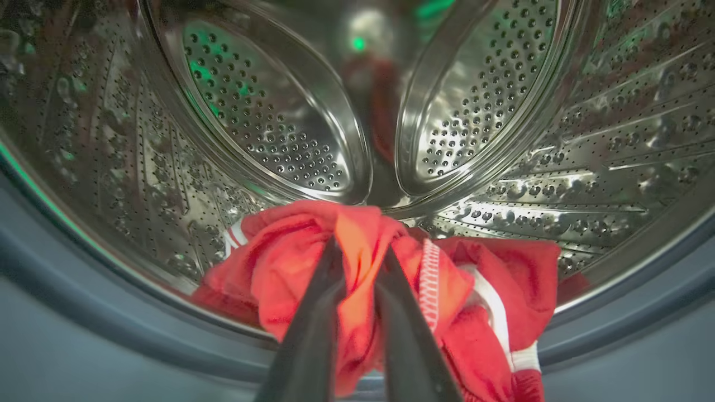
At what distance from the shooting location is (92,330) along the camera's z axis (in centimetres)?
10.9

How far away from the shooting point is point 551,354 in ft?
0.474

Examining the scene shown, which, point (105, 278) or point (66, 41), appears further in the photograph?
point (66, 41)

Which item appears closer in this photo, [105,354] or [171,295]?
[105,354]

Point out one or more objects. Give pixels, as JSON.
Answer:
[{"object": "steel drum", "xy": [268, 134]}, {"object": "clothes", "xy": [268, 263]}]

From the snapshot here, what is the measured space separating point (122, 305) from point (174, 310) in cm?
2.8

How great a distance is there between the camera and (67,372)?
0.094m

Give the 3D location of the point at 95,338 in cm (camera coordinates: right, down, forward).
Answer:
(-11.3, 6.2, 10.9)

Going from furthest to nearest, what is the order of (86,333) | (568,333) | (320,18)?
(320,18)
(568,333)
(86,333)

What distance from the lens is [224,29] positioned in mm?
288

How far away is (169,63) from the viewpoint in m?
0.278

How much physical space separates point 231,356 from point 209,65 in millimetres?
292

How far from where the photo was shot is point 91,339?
10.7 cm

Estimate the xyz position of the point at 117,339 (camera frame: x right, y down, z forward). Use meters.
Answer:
(-0.110, 0.066, 0.117)

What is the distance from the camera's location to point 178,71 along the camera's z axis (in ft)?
0.939

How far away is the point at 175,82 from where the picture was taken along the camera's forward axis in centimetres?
28.6

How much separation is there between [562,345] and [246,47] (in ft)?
1.245

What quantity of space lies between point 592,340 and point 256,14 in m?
0.379
